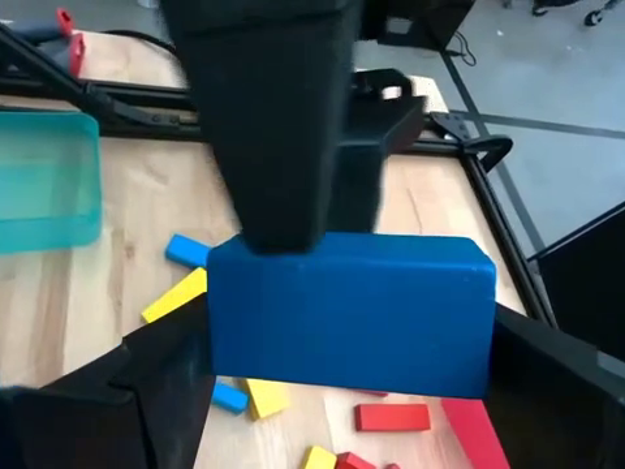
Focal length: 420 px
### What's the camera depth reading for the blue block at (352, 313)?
8.5 centimeters

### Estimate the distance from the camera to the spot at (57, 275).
40.1 centimeters

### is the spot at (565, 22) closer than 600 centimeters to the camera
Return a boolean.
true

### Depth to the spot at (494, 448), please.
39.4 centimeters

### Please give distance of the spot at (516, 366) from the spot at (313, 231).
5.0 centimeters

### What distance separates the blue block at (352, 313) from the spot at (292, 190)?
3.2 centimeters

